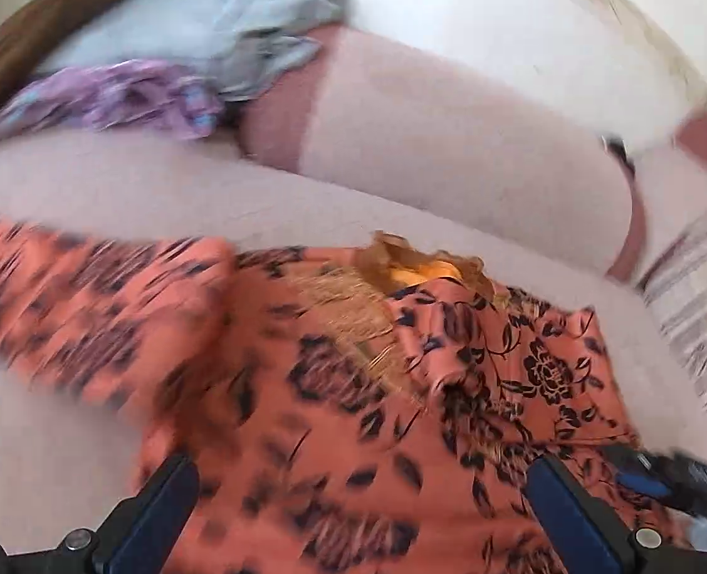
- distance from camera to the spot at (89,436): 0.177 meters
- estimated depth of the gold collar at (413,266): 0.391 meters
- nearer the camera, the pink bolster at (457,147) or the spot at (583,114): The pink bolster at (457,147)
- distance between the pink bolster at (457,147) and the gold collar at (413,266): 0.253 meters
